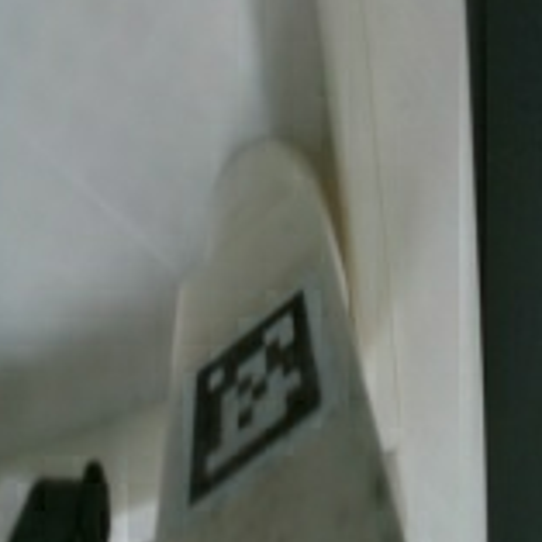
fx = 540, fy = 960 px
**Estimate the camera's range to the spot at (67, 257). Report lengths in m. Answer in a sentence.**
From where the picture was taken, the spot at (67, 257) is about 0.141 metres away.

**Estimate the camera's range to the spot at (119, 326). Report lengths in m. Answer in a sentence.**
From where the picture was taken, the spot at (119, 326) is about 0.146 metres away.

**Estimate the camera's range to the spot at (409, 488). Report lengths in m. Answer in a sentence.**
From where the picture was taken, the spot at (409, 488) is about 0.134 metres away.

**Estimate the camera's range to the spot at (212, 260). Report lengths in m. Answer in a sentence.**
From where the picture was taken, the spot at (212, 260) is about 0.117 metres away.

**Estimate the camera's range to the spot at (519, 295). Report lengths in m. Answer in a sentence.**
From where the picture was taken, the spot at (519, 295) is about 0.156 metres away.

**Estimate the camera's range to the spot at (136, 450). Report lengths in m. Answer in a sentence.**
From where the picture was taken, the spot at (136, 450) is about 0.142 metres away.

